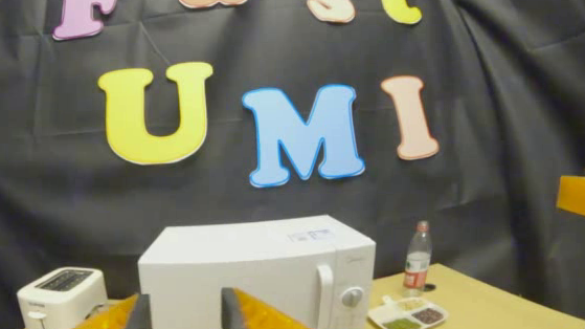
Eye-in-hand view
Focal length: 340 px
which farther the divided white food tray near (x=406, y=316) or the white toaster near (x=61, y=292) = the divided white food tray
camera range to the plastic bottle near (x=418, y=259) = 84.6 cm
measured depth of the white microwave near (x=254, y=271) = 57.7 cm
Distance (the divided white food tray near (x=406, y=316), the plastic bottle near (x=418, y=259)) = 18.9 cm
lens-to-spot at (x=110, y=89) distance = 86.4 cm
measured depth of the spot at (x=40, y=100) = 79.1 cm
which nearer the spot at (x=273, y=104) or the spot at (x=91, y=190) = the spot at (x=91, y=190)
